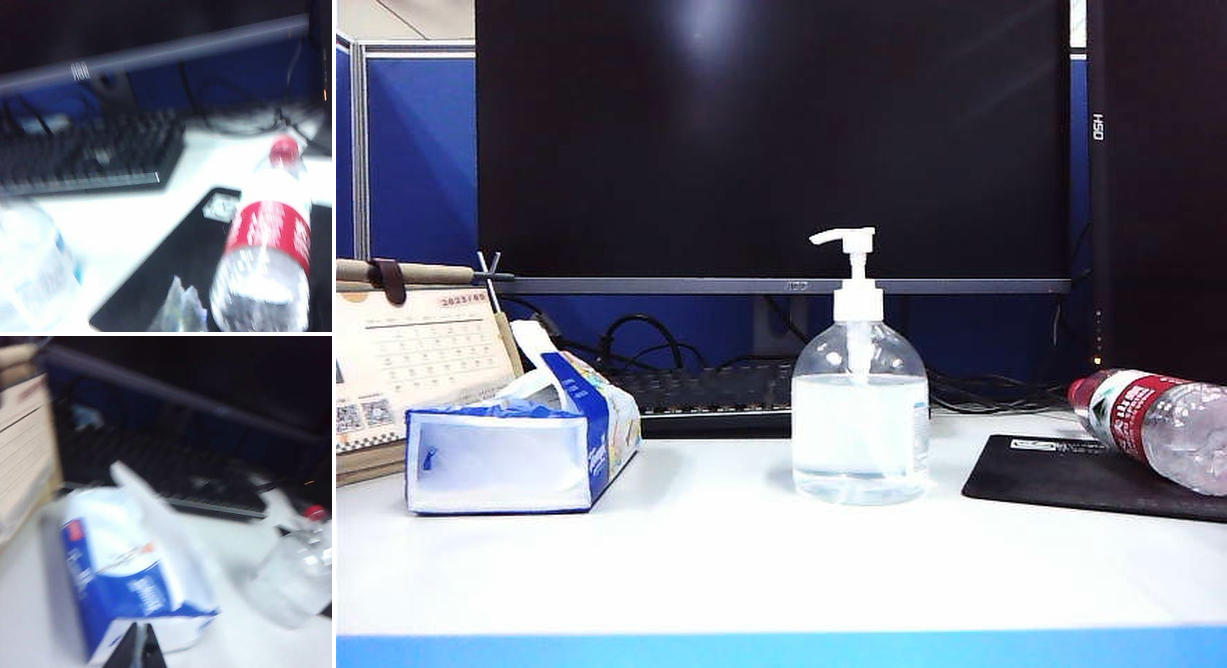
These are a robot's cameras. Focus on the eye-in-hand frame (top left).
Q: Moving forward 0.05 m along where it's aimed, does the hand stay short of the sanitizer bottle at column 17, row 272? Answer yes or no.
A: Yes.
Q: What's the horizontal offset of the sanitizer bottle at column 17, row 272 from the tool tip in this view (m)? No need to be exact.
A: Left 0.14 m.
